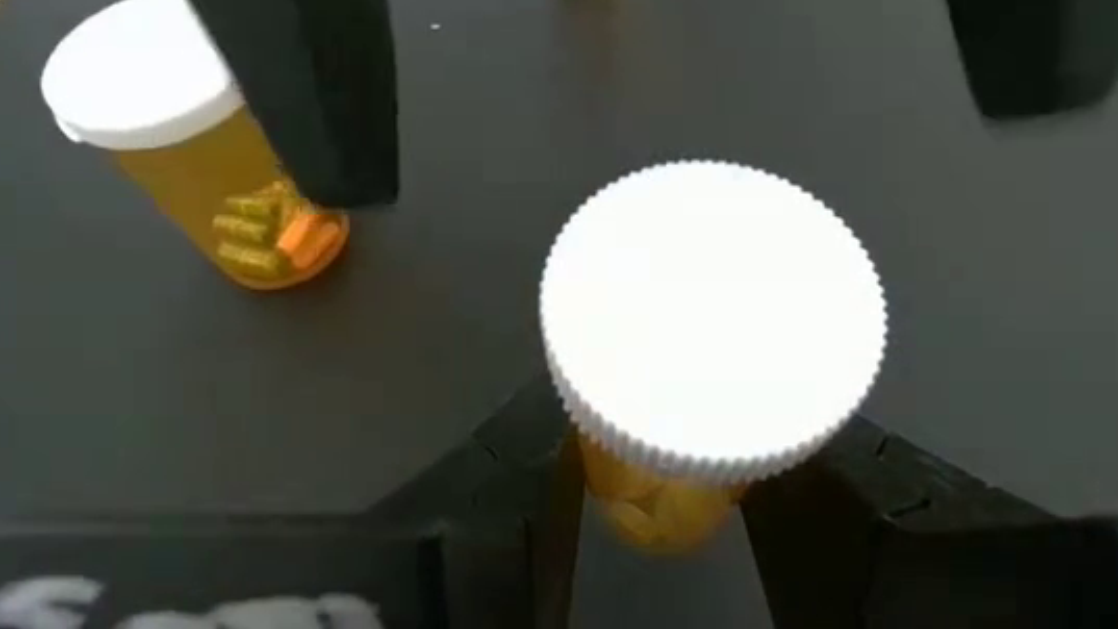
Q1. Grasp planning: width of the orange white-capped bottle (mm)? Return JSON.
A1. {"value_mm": 28}

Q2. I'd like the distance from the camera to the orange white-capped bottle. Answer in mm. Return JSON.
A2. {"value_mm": 55}

